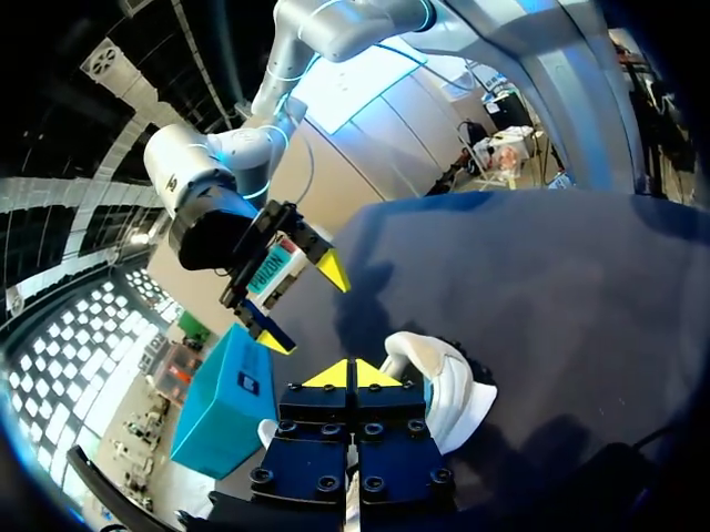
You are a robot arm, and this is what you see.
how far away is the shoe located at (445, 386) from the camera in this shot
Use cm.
Its depth is about 15 cm.
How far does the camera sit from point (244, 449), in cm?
I'd estimate 35 cm.
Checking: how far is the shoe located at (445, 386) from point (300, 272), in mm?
Roughly 1706 mm in a straight line.
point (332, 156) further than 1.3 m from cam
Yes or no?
Yes
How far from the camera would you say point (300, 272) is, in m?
Somewhere near 1.78 m.
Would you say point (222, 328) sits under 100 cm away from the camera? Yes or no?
No
